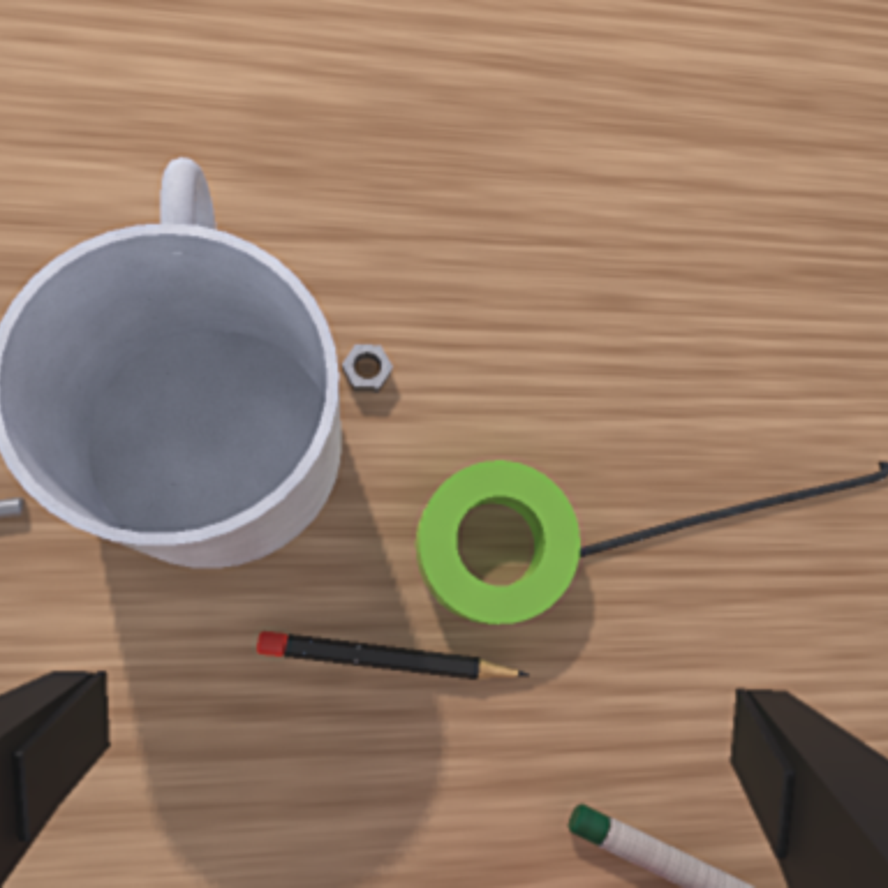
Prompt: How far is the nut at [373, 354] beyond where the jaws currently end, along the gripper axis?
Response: It's 20.7 cm.

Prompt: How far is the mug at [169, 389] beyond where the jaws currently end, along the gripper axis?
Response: It's 19.2 cm.

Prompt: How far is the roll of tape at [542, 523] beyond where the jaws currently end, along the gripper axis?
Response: It's 18.1 cm.

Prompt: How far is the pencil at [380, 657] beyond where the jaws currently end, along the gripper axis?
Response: It's 16.5 cm.

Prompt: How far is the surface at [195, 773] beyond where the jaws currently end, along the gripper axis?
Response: It's 14.8 cm.

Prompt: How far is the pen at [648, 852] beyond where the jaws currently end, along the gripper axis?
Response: It's 15.2 cm.

